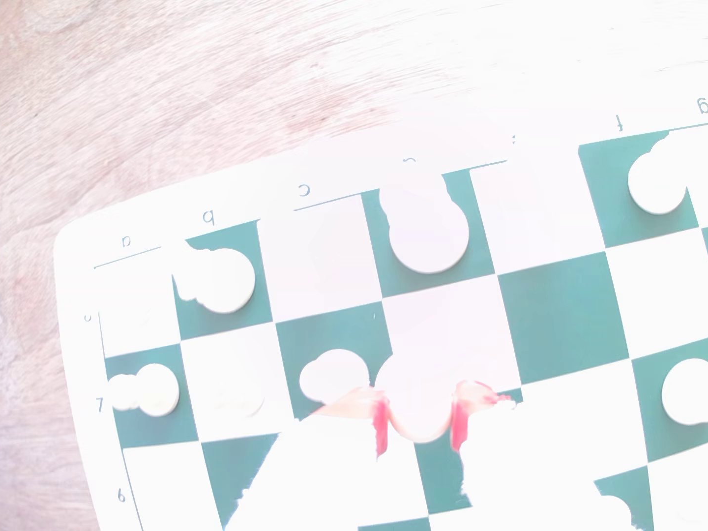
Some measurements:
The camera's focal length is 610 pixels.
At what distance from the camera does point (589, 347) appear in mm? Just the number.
181
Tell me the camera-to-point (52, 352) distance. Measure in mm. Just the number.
224
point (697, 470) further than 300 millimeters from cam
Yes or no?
No.
